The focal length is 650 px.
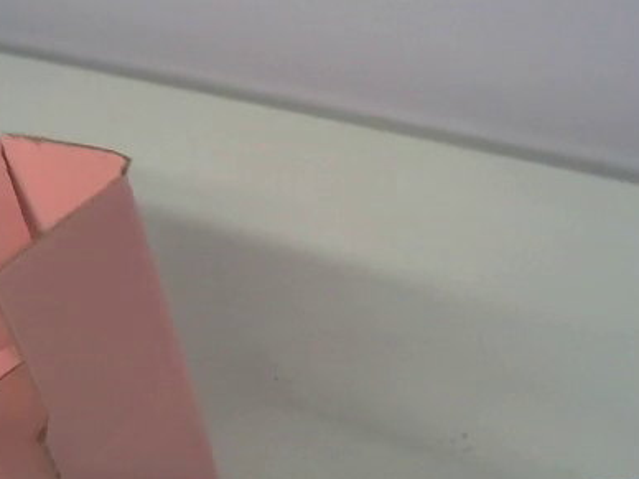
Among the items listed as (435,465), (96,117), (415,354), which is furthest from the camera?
(96,117)

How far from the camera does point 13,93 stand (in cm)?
56.8

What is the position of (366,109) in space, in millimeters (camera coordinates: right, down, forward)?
(39, -111, 569)

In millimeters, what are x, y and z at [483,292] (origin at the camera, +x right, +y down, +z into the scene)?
(106, 35, 434)

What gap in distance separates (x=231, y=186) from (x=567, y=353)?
258 millimetres

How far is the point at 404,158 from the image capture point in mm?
530

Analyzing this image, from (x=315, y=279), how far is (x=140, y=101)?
25.7 centimetres

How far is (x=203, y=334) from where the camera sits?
391mm

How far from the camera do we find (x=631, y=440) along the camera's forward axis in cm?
36.5

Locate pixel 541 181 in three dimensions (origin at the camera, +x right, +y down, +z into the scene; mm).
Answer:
(168, -44, 519)

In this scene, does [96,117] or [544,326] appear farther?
[96,117]

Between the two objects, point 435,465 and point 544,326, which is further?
point 544,326

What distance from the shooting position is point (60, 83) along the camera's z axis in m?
0.583

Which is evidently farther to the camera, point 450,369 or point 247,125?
point 247,125

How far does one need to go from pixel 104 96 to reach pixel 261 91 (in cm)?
14.2

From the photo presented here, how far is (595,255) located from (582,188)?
0.073 meters

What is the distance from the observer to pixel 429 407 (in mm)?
369

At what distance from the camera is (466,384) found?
1.253 ft

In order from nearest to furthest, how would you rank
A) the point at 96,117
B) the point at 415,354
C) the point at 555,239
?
the point at 415,354 → the point at 555,239 → the point at 96,117

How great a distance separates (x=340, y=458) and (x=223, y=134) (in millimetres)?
301

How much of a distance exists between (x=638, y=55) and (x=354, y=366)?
0.959 feet

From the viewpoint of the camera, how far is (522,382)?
0.386 metres

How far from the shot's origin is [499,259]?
1.496ft
